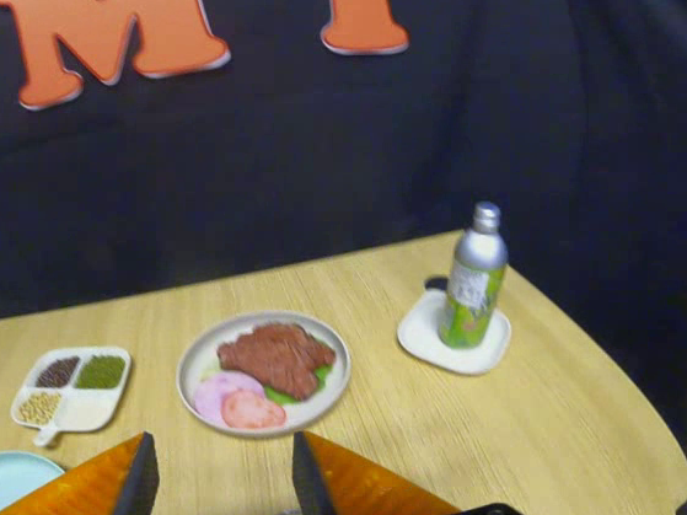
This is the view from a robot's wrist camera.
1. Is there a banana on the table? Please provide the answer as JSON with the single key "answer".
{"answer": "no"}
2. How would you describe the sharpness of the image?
Somewhat soft and slightly blurry
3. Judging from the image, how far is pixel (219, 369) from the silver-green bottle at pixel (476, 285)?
33 centimetres.
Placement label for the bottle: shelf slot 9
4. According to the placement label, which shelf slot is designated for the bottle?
The bottle is designated for shelf slot 9.
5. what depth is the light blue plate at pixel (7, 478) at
26 centimetres.
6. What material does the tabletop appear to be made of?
Light-coloured wood or wood laminate
